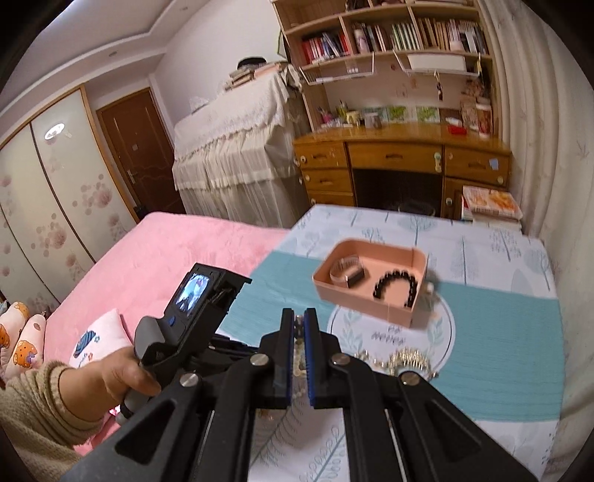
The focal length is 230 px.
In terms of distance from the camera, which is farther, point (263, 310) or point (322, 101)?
point (322, 101)

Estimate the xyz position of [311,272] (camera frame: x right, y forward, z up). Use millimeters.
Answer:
(28, 460, -35)

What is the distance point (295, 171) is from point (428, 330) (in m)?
1.319

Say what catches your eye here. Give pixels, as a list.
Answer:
- chain (297,362)

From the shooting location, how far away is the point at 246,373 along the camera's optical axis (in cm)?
6.9

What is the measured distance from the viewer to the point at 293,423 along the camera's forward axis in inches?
9.51

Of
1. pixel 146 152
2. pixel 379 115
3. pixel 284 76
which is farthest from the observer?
pixel 146 152

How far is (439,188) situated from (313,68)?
3.529 ft

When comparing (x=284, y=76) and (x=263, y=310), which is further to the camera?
(x=284, y=76)

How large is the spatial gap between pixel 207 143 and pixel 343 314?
181.9cm

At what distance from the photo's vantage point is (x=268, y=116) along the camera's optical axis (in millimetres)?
1216

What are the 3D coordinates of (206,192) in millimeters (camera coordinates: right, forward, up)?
(-803, 1839, 557)

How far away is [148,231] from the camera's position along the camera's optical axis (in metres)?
1.369

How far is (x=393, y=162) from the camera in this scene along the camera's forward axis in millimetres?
976

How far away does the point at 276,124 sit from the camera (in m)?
1.234

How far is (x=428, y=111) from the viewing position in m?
1.065

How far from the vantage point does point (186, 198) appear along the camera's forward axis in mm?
2179

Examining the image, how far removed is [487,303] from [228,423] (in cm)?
41.1
